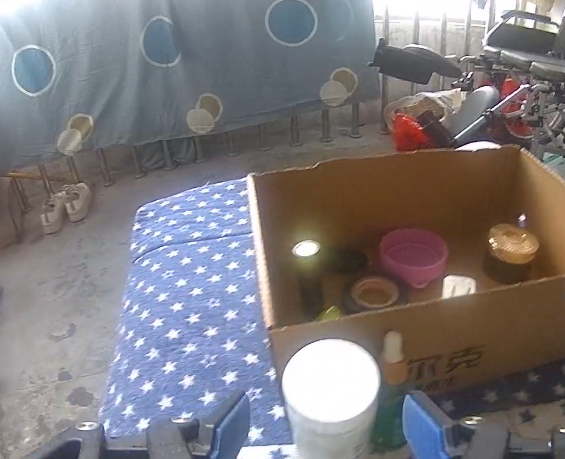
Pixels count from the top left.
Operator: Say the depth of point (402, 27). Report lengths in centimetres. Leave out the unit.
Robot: 185.0
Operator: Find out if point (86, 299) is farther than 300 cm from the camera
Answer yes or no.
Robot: no
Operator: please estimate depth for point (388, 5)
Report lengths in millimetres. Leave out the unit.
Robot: 1786
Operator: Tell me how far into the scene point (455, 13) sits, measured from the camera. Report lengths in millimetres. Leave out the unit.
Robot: 1833
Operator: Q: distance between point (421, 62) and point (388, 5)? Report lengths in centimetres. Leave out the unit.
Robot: 58.8
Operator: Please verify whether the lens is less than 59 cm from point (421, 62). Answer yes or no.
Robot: no
